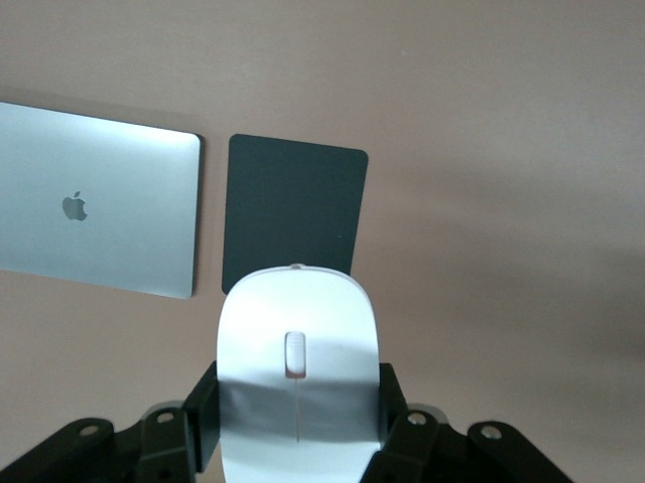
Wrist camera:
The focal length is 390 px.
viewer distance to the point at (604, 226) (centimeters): 47
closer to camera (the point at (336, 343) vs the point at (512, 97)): point at (336, 343)
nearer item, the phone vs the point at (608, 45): Phone not found.
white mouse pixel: (297, 343)
